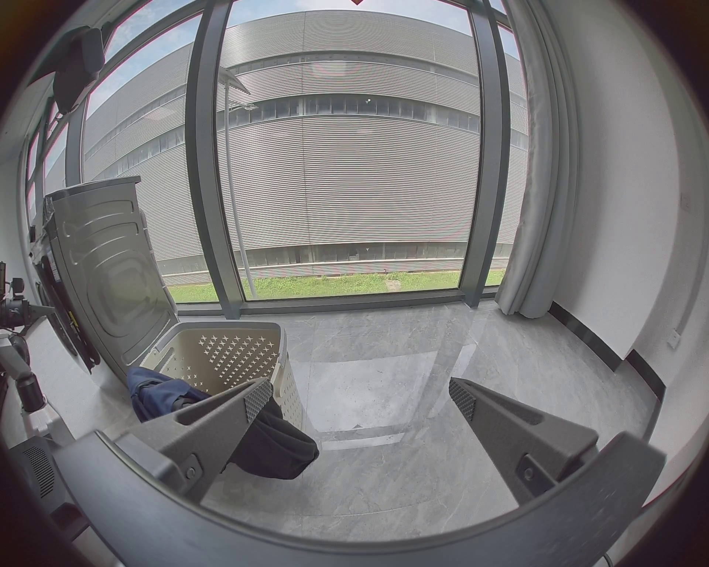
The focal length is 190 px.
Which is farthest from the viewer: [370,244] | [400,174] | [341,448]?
[370,244]

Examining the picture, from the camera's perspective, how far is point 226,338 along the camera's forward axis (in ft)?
1.58

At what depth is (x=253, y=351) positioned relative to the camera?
1.671ft

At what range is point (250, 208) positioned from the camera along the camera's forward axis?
0.88 m

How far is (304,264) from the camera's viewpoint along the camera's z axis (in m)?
1.06

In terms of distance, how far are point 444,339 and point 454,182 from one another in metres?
0.84

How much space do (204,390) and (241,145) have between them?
1059mm

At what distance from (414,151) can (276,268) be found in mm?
971

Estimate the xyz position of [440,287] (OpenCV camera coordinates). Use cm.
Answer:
(57.6, 2.7, 123.4)

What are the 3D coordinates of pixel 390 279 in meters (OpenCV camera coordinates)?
(0.213, -0.021, 1.164)

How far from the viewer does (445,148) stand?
0.83 metres

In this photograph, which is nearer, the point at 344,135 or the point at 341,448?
the point at 341,448

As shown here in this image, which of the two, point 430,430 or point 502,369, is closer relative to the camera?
point 430,430

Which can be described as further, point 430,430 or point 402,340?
point 402,340

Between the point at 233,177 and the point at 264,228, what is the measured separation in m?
0.31

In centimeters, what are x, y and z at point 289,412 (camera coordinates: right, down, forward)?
(-16.4, 32.5, 41.3)

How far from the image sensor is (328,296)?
1169 millimetres

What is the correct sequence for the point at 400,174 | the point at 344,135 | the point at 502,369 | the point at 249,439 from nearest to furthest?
the point at 249,439
the point at 502,369
the point at 344,135
the point at 400,174

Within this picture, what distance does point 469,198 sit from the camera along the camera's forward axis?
0.97m

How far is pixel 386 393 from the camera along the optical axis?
0.64 m

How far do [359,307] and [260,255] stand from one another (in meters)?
0.63

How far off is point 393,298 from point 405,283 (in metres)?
0.13

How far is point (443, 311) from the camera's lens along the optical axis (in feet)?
3.58
